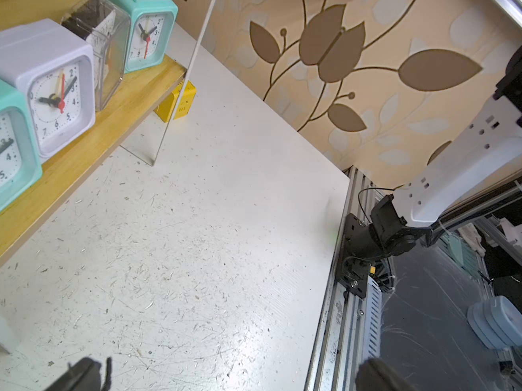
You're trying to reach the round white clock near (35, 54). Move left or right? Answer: left
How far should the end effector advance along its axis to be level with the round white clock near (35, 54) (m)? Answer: 0.103 m
